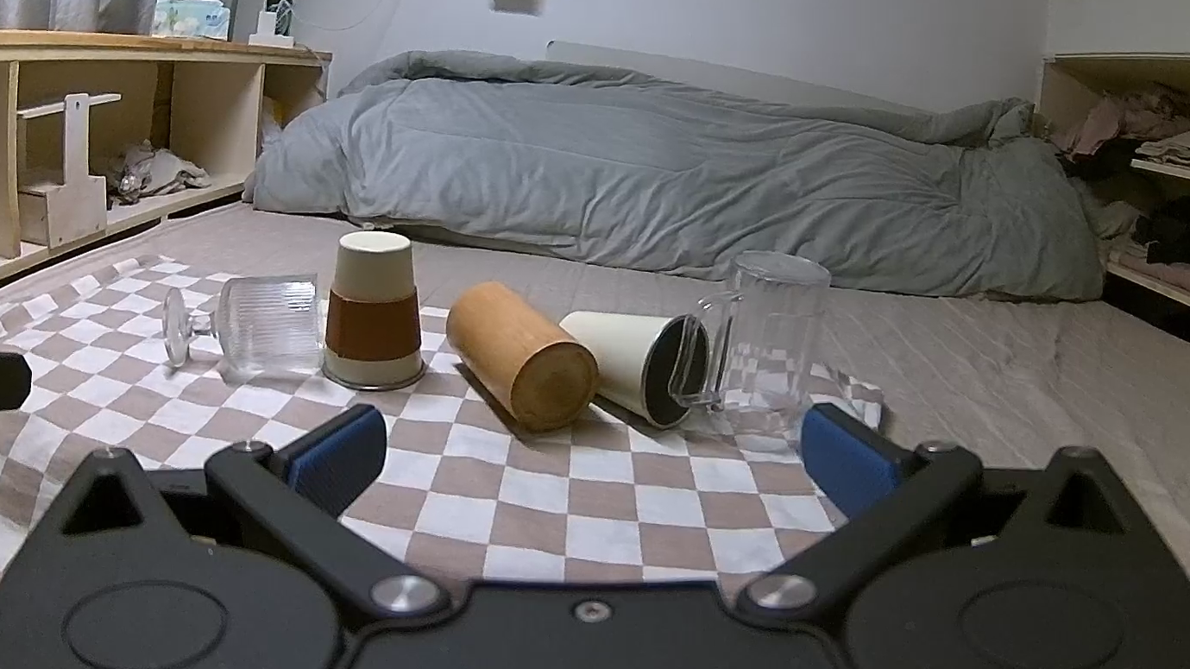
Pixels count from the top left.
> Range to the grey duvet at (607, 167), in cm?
121.5
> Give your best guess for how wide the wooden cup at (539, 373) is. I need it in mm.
65
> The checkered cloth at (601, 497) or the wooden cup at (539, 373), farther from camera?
wooden cup
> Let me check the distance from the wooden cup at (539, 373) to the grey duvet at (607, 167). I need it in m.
0.841
